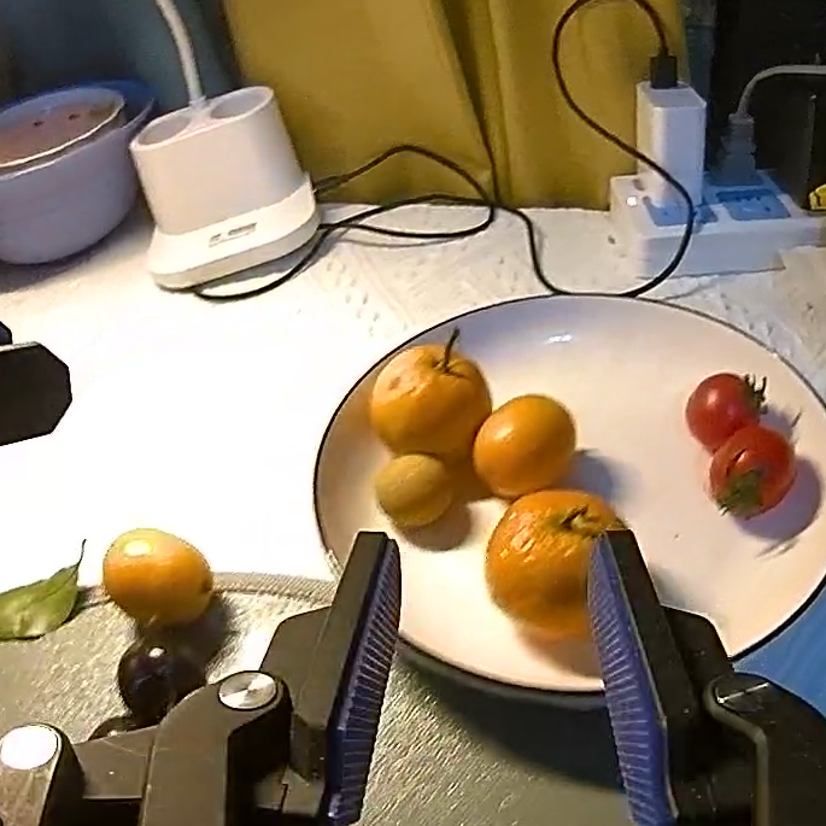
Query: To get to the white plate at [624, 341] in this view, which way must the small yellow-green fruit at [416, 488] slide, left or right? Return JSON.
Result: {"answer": "right"}
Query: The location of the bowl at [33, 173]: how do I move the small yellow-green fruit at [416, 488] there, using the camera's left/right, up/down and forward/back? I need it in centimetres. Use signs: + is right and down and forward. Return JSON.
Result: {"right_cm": -22.7, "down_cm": -14.4, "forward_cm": 10.3}
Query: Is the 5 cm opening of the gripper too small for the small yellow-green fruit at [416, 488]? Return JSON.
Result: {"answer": false}
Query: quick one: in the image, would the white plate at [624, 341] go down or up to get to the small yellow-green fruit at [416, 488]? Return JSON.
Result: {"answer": "down"}
